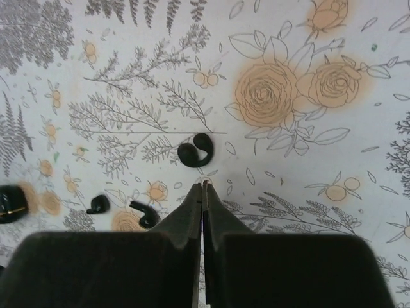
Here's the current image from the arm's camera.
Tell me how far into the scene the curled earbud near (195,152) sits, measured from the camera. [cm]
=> 18.6 centimeters
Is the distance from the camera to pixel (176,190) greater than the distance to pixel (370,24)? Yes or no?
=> Yes
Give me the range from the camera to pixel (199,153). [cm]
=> 19.0 centimeters
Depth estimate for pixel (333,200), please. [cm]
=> 16.1 centimeters
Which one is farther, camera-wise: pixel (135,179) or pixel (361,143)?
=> Pixel (135,179)
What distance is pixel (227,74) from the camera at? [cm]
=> 17.1 centimeters
